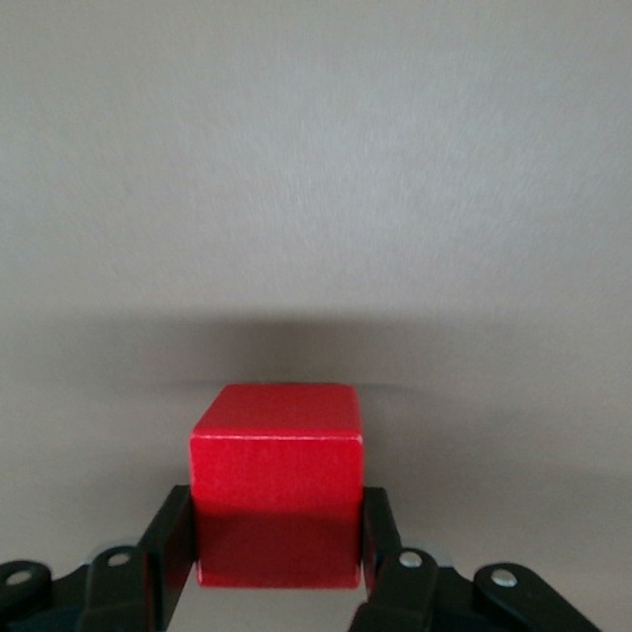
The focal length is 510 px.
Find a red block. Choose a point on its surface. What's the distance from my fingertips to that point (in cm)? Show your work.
Where the fingertips would meet: pixel (277, 514), depth ≈ 16.4 cm
Red block: pixel (277, 448), depth ≈ 14.5 cm
Ahead = object depth - fingertip depth = 14.5 - 16.4 = -1.9 cm
Right of the fingertips ≈ 0.1 cm
Down from the fingertips ≈ -2.6 cm
Straight-line distance = sqrt(ahead^2 + right^2 + down^2) = sqrt((-1.9)^2 + 0.1^2 + (-2.6)^2) = 3.2 cm
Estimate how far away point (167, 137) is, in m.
0.190
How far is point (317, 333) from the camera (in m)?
0.198
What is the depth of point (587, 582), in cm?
20.7
